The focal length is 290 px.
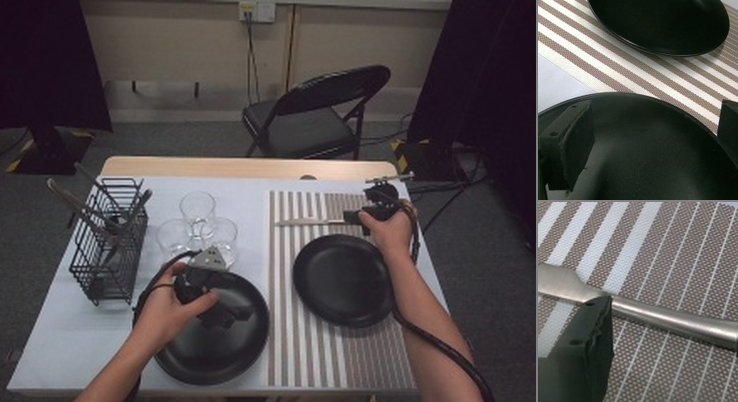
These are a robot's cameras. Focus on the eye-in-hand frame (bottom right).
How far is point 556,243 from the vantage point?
0.199m

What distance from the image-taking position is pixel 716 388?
146 millimetres

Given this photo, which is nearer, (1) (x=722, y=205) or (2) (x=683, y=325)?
(2) (x=683, y=325)

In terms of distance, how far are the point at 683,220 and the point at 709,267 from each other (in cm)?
4.0

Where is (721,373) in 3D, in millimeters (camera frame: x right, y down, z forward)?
(44, 38, 149)

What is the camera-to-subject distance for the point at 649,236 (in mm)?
190

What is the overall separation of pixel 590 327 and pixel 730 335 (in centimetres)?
9.4

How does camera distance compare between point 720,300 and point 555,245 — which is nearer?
point 720,300

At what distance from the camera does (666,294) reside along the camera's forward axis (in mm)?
171

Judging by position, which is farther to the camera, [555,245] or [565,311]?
[555,245]

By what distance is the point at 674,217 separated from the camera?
19.4 cm

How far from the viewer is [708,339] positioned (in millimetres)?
155

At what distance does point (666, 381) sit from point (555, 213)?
0.143m

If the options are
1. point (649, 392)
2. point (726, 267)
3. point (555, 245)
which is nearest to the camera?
point (649, 392)

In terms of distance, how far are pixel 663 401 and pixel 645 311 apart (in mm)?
50

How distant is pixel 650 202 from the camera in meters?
0.202

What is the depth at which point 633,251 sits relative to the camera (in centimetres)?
18.7

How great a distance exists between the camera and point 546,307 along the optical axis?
0.590 ft

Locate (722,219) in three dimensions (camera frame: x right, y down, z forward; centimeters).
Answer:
(5.7, -5.5, 18.7)

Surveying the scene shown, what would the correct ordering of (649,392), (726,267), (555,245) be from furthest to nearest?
(555,245), (726,267), (649,392)

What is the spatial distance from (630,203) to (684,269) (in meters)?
0.066

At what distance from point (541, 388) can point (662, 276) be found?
0.408 feet

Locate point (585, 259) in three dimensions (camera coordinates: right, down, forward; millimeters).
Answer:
(-34, -28, 190)
